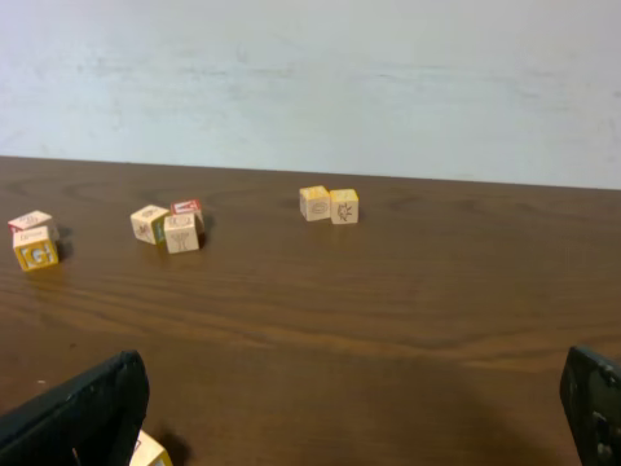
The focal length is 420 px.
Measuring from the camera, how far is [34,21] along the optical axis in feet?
1.916

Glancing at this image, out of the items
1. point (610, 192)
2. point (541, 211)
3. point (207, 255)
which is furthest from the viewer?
point (610, 192)

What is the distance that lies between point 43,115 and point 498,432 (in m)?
0.715

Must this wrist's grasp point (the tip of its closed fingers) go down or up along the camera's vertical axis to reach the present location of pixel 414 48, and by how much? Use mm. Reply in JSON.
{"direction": "up", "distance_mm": 259}

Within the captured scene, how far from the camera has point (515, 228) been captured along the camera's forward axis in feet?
1.518

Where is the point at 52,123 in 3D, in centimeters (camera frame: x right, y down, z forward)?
(-38.3, -16.3, 65.5)

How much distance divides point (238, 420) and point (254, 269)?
16.5 cm

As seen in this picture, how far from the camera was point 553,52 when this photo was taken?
469 mm

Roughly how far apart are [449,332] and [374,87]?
335 mm

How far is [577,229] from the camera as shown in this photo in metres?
0.458

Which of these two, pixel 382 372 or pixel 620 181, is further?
pixel 620 181

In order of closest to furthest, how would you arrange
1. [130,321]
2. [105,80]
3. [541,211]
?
1. [130,321]
2. [541,211]
3. [105,80]

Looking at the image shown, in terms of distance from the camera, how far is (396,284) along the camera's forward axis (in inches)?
15.23

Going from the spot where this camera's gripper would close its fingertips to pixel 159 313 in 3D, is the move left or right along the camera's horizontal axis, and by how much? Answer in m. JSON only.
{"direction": "left", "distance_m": 0.134}

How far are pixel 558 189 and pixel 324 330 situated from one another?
0.410 meters

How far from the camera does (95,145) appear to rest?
0.659 metres

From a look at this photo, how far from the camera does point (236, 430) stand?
0.269m

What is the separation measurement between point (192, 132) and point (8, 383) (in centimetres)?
39.6

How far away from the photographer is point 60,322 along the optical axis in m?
0.363

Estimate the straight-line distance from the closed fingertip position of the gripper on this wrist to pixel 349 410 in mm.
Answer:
201

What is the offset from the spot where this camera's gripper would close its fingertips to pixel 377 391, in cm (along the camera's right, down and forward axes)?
(3.9, 7.6, 19.4)

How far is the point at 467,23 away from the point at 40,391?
541 mm

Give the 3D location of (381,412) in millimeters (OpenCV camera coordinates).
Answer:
(47, 118, 274)

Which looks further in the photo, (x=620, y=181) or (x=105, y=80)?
(x=105, y=80)

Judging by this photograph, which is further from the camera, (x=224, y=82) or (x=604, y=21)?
(x=224, y=82)

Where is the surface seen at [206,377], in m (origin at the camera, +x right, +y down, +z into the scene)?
(-0.073, 0.103, 0.307)

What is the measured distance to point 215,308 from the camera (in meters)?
0.370
